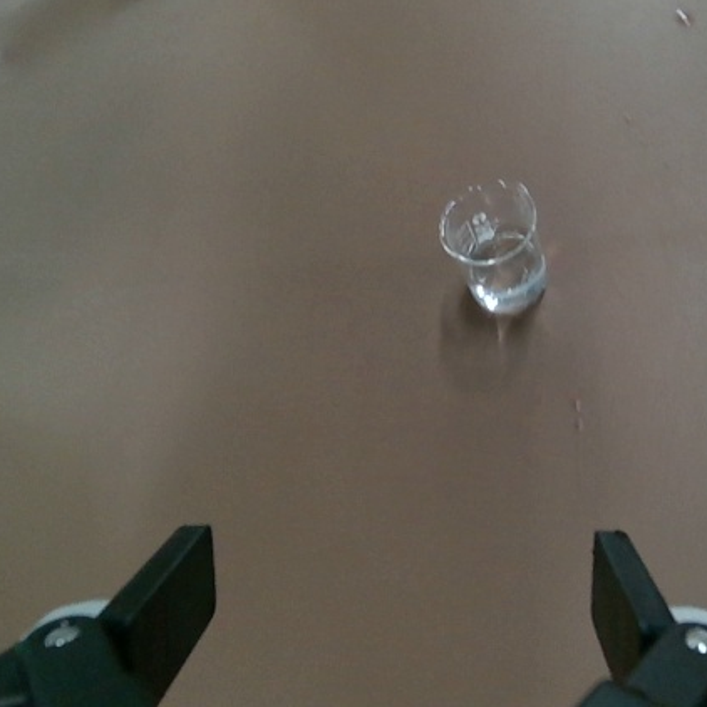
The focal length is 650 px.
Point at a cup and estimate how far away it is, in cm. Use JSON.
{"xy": [486, 225], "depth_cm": 38.8}
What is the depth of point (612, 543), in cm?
14.1
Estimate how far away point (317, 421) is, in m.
0.358
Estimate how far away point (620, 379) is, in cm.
32.7
